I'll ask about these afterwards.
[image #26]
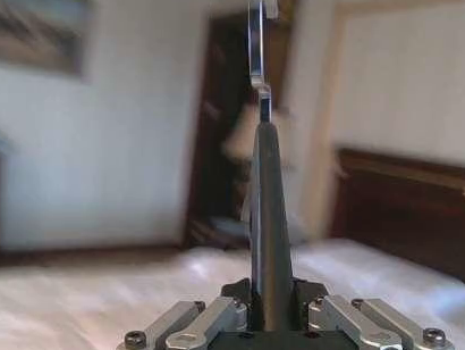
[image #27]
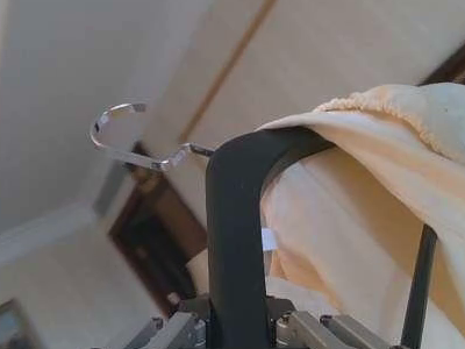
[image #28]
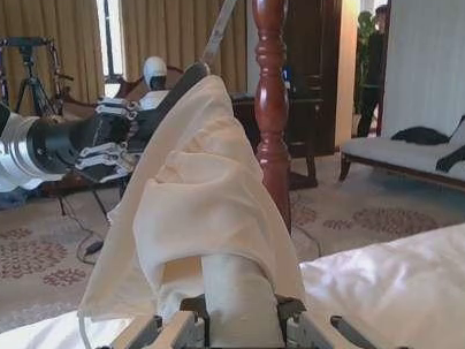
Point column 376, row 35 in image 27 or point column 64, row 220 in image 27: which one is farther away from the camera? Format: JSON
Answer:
{"value": "point column 64, row 220 in image 27"}
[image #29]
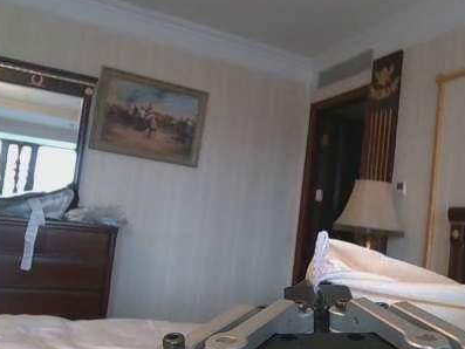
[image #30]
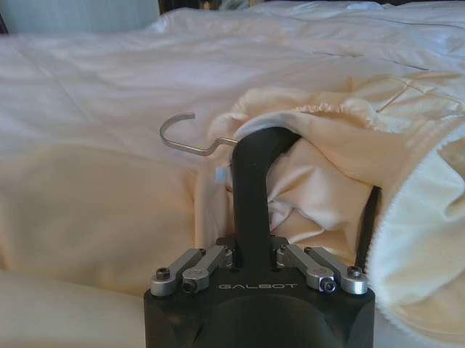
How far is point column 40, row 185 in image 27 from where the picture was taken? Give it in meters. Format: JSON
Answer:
{"value_m": 3.41}
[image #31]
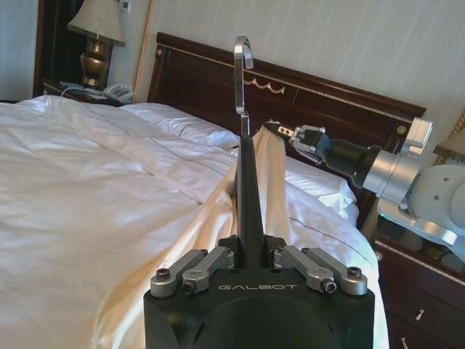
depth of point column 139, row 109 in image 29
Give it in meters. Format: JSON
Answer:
{"value_m": 3.63}
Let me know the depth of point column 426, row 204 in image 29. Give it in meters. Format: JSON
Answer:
{"value_m": 2.65}
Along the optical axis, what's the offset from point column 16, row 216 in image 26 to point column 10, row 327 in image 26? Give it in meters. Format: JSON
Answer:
{"value_m": -2.14}
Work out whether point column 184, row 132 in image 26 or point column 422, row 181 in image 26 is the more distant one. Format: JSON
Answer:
{"value": "point column 184, row 132 in image 26"}
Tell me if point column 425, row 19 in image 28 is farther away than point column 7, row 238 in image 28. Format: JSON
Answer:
{"value": true}
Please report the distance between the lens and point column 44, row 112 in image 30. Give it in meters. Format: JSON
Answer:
{"value_m": 0.41}
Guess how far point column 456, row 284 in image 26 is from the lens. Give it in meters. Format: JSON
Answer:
{"value_m": 1.90}
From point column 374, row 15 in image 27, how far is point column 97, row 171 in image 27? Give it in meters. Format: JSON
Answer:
{"value_m": 2.57}
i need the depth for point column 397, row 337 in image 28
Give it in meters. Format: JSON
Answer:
{"value_m": 0.71}
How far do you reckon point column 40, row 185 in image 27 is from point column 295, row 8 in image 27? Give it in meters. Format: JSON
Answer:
{"value_m": 2.29}
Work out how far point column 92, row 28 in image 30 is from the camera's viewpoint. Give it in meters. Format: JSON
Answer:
{"value_m": 2.94}
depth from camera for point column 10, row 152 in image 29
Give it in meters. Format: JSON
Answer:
{"value_m": 3.27}
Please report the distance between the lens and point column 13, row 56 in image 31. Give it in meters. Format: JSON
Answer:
{"value_m": 3.03}
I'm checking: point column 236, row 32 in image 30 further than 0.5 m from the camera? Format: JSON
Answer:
{"value": true}
